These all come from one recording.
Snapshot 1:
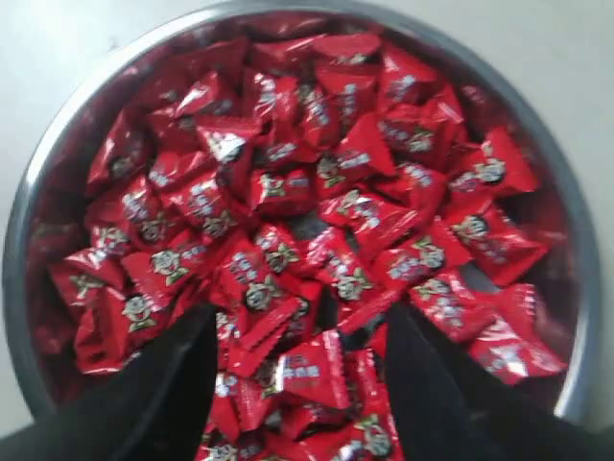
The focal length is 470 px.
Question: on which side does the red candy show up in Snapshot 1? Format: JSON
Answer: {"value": "right"}

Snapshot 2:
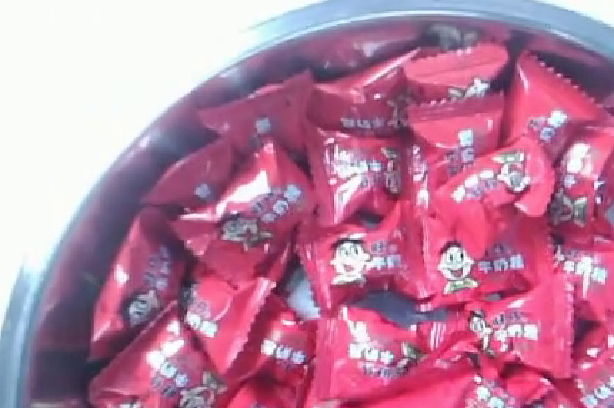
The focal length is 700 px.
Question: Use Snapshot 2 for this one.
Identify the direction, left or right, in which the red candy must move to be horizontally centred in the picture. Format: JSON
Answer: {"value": "right"}

